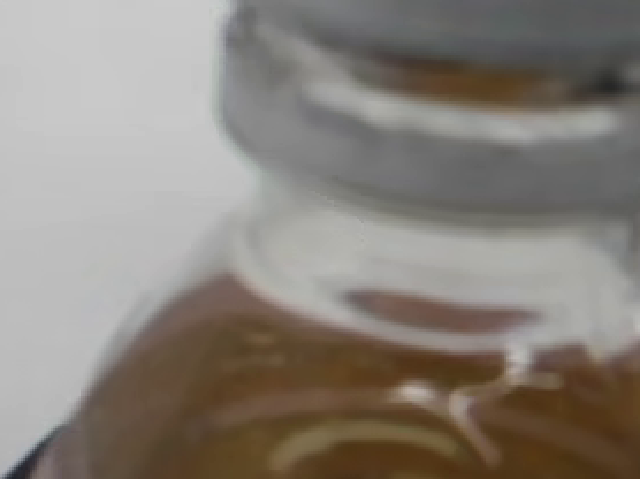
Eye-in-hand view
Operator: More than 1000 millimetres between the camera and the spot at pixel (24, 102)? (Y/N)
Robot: N
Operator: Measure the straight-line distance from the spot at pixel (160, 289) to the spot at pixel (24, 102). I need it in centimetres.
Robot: 17
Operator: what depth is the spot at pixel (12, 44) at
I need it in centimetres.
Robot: 56
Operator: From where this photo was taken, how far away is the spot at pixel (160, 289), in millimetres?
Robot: 373
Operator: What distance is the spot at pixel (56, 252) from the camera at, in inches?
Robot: 16
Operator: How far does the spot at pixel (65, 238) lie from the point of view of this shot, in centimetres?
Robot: 41
